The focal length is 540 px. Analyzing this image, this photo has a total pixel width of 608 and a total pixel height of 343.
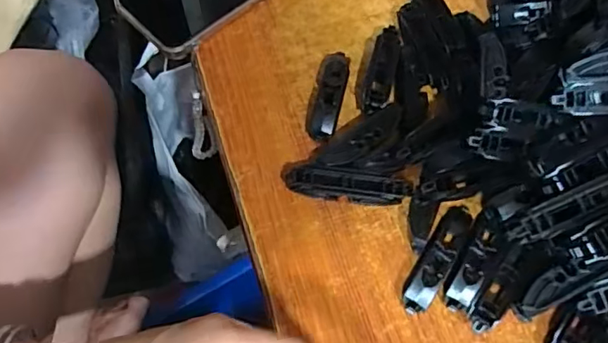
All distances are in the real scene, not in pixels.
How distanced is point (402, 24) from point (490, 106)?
0.13 metres

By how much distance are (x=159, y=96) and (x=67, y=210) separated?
44.0 centimetres

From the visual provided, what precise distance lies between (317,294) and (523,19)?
10.12 inches

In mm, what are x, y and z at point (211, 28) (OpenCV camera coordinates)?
(-73, -113, 422)

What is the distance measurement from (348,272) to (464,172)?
98mm

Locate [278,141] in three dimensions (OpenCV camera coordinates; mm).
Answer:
(-19, -21, 388)

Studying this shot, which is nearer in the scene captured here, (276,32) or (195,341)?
(195,341)

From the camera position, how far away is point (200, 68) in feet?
1.38

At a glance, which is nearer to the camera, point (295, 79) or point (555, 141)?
point (555, 141)

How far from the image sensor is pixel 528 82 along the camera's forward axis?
39.6 centimetres

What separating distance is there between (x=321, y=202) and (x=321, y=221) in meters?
0.01

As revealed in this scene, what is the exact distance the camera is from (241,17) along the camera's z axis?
17.11 inches

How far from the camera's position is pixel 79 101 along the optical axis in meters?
0.37

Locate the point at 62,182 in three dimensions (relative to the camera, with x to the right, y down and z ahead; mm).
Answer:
(-163, 7, 359)

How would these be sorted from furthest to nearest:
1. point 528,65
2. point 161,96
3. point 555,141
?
point 161,96
point 528,65
point 555,141

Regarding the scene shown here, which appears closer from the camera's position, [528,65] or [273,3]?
[528,65]

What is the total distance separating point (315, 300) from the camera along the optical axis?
0.34 m

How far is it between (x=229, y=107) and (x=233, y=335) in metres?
0.20

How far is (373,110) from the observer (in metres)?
0.39

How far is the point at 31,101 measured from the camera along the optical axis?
0.36 m

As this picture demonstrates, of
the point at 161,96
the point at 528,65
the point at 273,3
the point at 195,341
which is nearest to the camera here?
the point at 195,341

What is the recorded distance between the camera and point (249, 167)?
14.90 inches

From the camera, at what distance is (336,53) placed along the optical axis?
0.42 m
